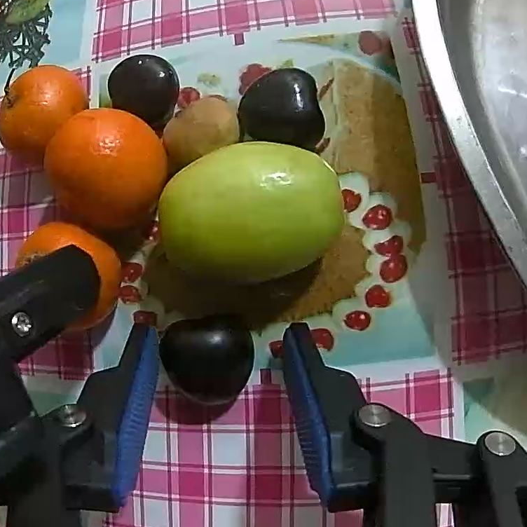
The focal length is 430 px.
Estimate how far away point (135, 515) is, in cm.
12.7
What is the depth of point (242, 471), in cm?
12.5
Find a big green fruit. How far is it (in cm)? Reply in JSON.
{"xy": [251, 213], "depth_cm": 10.5}
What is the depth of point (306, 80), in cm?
12.2
